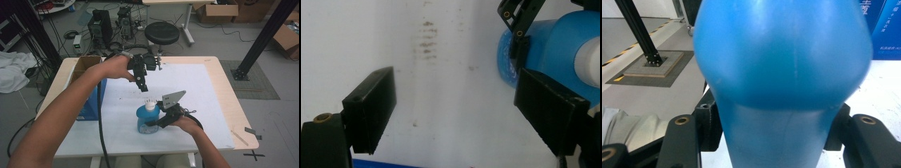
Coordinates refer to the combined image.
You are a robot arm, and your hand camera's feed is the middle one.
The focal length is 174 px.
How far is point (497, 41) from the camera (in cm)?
28.1
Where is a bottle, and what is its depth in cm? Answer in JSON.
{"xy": [564, 56], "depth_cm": 11.8}
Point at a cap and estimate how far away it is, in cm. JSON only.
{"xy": [594, 63], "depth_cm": 9.9}
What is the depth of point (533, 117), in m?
0.086
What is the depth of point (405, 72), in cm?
30.2
